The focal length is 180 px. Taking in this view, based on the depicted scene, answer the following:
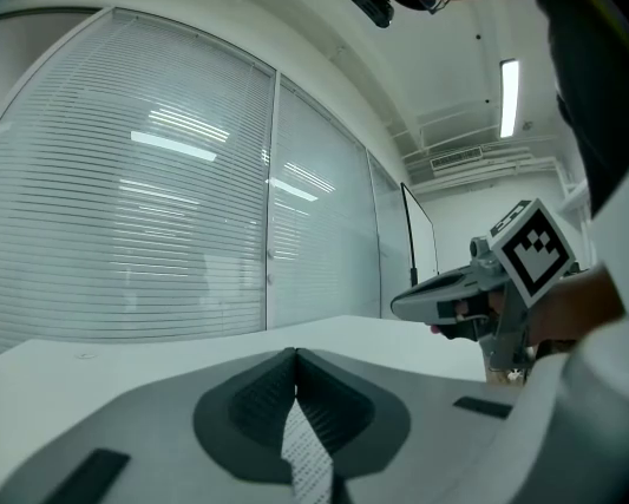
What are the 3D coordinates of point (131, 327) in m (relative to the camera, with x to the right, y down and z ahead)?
(-0.481, 0.202, 0.307)

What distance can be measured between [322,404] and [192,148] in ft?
2.411

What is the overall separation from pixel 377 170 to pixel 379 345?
173.6cm

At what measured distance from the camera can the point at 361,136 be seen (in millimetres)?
1592

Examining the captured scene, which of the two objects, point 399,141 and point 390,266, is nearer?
point 390,266

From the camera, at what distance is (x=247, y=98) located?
26.44 inches

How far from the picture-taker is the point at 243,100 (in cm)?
65.5

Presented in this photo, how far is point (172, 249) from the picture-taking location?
0.424 meters

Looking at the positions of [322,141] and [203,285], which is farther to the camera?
[322,141]

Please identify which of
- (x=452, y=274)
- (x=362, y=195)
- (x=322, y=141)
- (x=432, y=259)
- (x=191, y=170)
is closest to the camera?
(x=452, y=274)

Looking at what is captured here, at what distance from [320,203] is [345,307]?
607 mm

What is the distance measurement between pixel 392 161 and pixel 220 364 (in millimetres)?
2758

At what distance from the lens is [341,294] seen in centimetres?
100.0

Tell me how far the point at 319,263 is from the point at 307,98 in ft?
3.670

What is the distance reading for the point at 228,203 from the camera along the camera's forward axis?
0.573 m

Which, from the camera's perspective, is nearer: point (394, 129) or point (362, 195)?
point (362, 195)

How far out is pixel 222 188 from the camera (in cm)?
56.1

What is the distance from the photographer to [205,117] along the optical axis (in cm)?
52.1

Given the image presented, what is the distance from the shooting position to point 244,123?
65.2 centimetres

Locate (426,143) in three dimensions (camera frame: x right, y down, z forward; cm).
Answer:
(184.5, -174.6, 245.2)

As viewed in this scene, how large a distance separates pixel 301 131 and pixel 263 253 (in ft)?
2.502

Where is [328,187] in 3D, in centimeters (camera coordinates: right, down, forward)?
(8.8, -38.4, 103.0)

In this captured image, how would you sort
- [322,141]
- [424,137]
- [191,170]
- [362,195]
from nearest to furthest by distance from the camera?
[191,170], [322,141], [362,195], [424,137]
